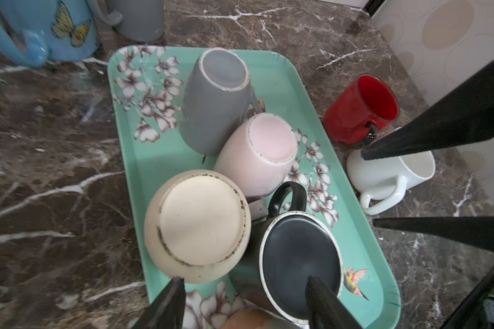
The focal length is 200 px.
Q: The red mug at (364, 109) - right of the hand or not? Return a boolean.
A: True
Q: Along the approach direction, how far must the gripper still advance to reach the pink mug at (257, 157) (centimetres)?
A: Looks like 10.1 cm.
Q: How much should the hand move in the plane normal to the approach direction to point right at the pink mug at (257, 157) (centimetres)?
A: The gripper should go 1.0 cm right and 2.3 cm up.
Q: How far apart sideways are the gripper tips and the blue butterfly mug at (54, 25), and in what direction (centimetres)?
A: Just about 20.6 cm left.
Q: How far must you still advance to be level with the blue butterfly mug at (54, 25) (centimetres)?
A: Something like 19.8 cm.
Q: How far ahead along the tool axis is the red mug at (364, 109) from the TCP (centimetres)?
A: 24.4 cm.
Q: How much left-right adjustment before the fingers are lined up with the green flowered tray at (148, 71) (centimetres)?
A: Looks like 14.0 cm left.
